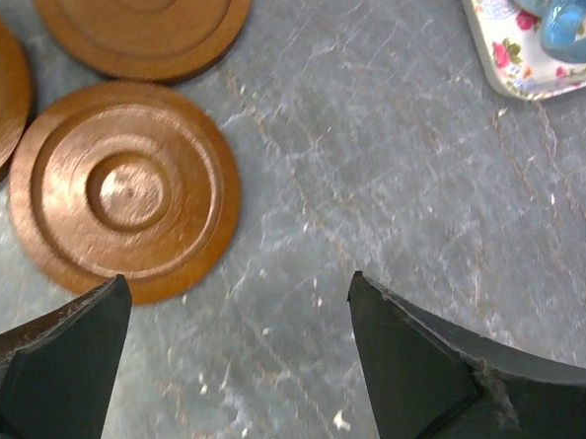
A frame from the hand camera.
1. I want to know the distance between the gripper fingertips and the glossy blue cup. No need to be exact. Write numbers in words.
Nine inches
2. Along the approach direction, how far must the gripper still advance to reach the flowered tray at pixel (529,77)? No need to be exact. Write numbers in words.
Six inches
3. Is the flowered tray right of the gripper or left of it?
Right
